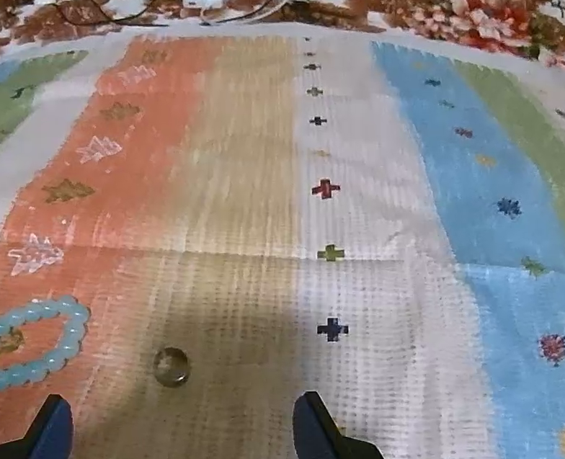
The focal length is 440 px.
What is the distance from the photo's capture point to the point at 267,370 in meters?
0.210

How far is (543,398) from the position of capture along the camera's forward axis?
0.200 metres

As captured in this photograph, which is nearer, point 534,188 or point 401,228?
point 401,228

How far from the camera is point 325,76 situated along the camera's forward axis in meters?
0.472

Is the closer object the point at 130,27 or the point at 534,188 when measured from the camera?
the point at 534,188

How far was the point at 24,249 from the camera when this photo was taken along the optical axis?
0.867 ft

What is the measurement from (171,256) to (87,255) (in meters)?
0.056

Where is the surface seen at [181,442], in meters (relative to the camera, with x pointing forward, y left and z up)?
(0.178, 0.043, -0.095)

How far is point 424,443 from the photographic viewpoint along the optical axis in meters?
0.182

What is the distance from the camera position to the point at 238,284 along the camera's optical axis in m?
0.249

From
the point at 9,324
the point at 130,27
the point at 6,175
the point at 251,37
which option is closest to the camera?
the point at 9,324

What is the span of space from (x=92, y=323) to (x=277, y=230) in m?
0.128

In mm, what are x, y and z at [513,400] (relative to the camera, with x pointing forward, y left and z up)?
(199, -126, -82)

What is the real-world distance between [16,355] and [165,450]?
0.104 metres

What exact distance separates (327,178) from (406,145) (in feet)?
0.301

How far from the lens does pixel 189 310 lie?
236mm

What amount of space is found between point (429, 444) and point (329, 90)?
35.8 centimetres

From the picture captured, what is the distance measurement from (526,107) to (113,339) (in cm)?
51.7

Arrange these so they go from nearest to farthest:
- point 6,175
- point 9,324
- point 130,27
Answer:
1. point 9,324
2. point 6,175
3. point 130,27

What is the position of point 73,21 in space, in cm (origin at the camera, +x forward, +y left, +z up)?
(66.4, 34.4, 38.7)

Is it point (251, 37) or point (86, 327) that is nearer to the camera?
point (86, 327)

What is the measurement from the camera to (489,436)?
18.3 centimetres

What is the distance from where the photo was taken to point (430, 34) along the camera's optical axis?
62.3 cm
